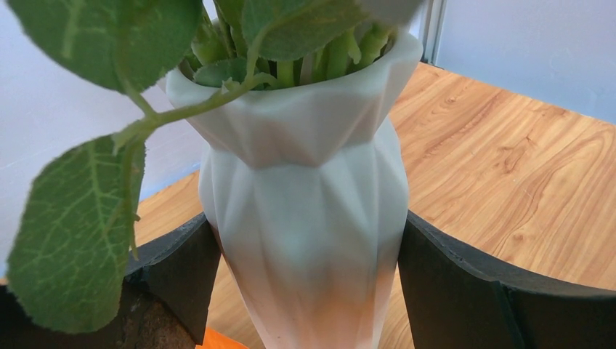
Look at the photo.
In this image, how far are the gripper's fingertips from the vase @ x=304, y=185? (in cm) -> 7.0
